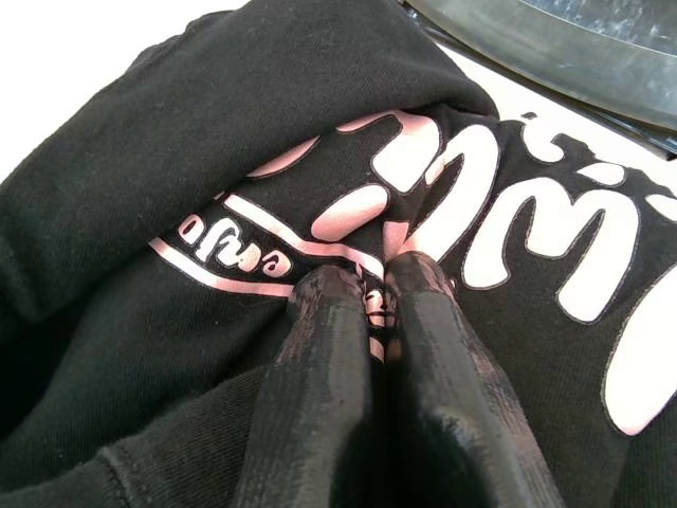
Input: What depth would a depth sensor at the camera report for the point at (217,92)? [cm] Format: JSON
Output: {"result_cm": 10}
Input: what is distance of the point at (507,267) to the camera
[cm] Format: JSON
Output: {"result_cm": 10}
Input: Depth estimate for the point at (71,165), please. [cm] Format: JSON
Output: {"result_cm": 10}
